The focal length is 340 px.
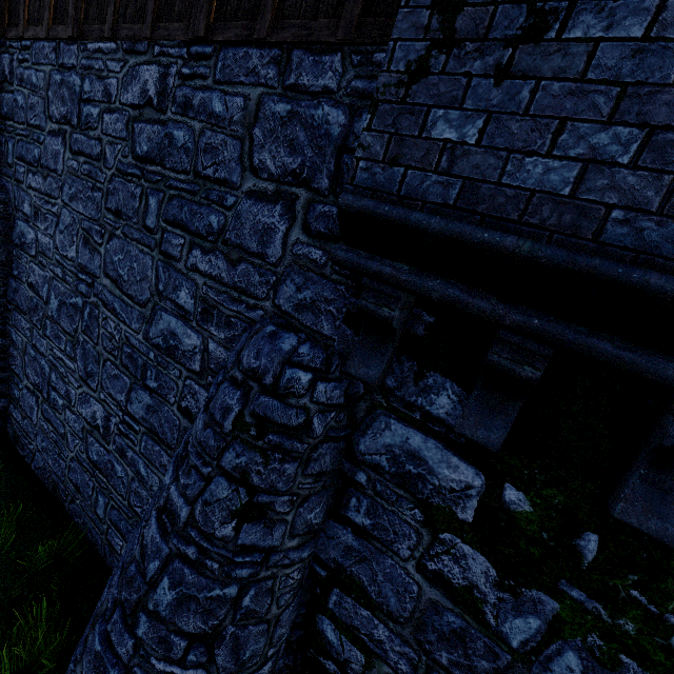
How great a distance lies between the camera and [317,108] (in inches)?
124

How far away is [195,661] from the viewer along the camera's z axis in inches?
111

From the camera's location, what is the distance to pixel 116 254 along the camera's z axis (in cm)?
502

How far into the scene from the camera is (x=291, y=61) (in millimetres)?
3256

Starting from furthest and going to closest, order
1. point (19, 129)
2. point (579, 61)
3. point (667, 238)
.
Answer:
1. point (19, 129)
2. point (579, 61)
3. point (667, 238)

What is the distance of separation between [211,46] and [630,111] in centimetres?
414

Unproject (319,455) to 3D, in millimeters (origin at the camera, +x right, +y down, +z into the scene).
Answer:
(-156, 1065, 3029)

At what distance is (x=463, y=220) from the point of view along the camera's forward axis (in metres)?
2.12

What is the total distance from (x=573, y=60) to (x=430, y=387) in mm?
2180

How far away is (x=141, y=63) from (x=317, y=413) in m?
5.09

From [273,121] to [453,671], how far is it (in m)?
5.28

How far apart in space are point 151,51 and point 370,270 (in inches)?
177

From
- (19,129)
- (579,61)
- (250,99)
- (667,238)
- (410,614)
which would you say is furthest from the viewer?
(19,129)

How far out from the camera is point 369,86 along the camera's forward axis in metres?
2.88

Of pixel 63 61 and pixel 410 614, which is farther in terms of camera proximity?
pixel 63 61

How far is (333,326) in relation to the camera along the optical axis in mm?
3211

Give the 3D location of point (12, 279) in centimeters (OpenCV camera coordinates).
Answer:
(-684, -121, 710)

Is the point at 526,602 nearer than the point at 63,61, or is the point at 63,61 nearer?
the point at 526,602

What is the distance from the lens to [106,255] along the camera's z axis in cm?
516

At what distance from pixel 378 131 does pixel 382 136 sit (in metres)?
0.05

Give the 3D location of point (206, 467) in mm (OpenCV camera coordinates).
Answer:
(-1160, 1160, 3006)

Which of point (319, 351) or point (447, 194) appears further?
point (319, 351)

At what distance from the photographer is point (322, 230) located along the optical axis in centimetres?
320
